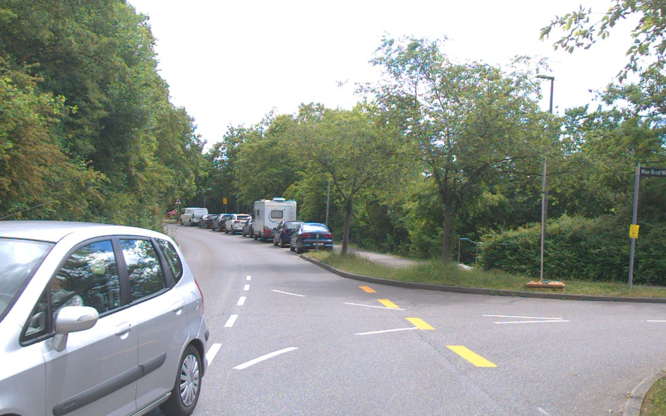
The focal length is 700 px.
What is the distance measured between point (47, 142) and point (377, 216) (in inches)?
1036

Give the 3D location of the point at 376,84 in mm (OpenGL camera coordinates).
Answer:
(1231, 3375, -20088)

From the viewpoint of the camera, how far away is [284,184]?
71302 mm

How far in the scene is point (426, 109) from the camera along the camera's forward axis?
64.9 feet

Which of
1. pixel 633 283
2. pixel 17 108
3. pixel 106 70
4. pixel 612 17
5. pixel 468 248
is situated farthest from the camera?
pixel 468 248

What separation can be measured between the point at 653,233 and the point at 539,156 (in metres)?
3.99

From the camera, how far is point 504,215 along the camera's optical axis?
27.8 metres

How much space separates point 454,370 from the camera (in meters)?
7.57

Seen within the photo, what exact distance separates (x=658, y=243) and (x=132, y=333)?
59.6 feet

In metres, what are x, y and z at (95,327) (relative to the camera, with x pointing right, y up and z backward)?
(-1.38, -0.67, -4.08)

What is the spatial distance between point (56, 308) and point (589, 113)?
95.4 feet

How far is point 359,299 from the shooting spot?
49.2 ft

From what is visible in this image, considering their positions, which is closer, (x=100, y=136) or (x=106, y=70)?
(x=106, y=70)

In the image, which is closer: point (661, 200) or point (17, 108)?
point (17, 108)

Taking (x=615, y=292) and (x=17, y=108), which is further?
(x=615, y=292)

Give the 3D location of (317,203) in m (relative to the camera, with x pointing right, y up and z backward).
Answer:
(-1.27, 0.31, -56.40)

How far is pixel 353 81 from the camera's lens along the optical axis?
1975 cm

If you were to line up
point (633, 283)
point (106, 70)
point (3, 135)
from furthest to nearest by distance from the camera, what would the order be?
point (633, 283) → point (106, 70) → point (3, 135)

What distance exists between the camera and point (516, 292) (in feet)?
53.5

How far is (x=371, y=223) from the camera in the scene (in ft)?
143

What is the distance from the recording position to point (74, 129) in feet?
62.9

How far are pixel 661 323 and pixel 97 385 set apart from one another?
10534 millimetres

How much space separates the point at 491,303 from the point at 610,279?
4.67m
